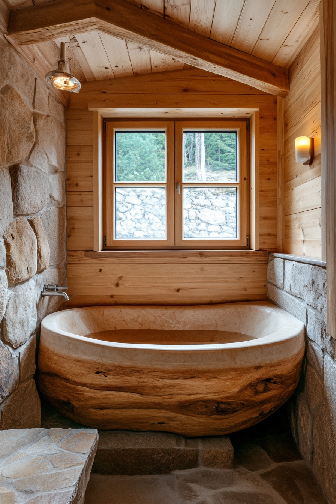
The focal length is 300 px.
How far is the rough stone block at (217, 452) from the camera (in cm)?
138.4
